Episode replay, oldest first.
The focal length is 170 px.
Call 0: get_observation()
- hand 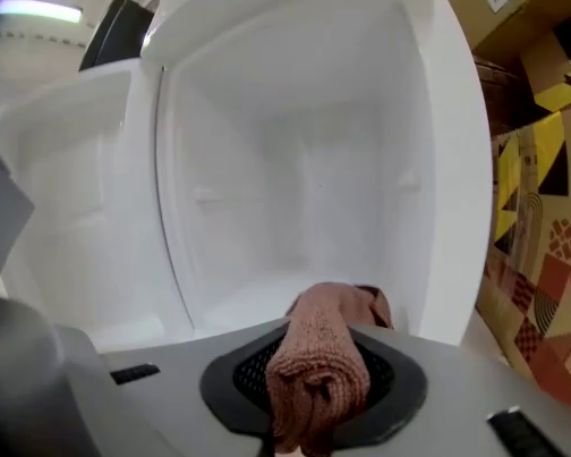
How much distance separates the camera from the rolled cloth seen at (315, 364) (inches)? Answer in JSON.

{"result_in": 2.0}

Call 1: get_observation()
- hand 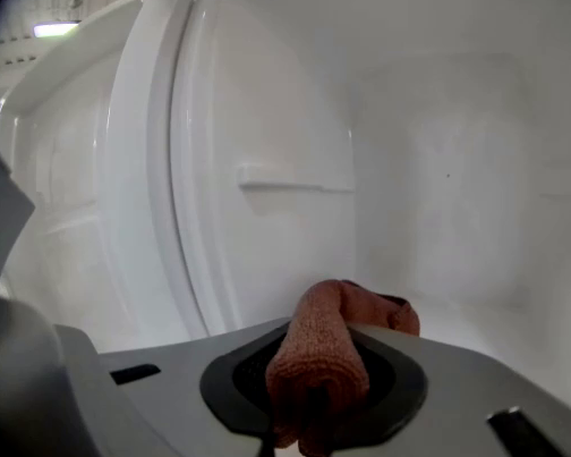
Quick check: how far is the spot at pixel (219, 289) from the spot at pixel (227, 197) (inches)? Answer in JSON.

{"result_in": 2.2}

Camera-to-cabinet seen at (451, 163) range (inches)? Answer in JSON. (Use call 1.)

{"result_in": 4.3}

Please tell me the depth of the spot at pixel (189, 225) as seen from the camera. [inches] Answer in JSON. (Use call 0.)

{"result_in": 7.6}

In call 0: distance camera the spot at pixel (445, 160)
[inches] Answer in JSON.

{"result_in": 2.5}

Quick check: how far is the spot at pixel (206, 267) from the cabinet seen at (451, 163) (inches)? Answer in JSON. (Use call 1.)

{"result_in": 8.5}

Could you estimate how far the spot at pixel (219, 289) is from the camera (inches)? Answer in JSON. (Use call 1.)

{"result_in": 4.0}

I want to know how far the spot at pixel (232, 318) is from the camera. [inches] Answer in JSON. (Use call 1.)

{"result_in": 4.3}

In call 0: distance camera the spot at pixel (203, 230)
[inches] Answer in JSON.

{"result_in": 8.2}

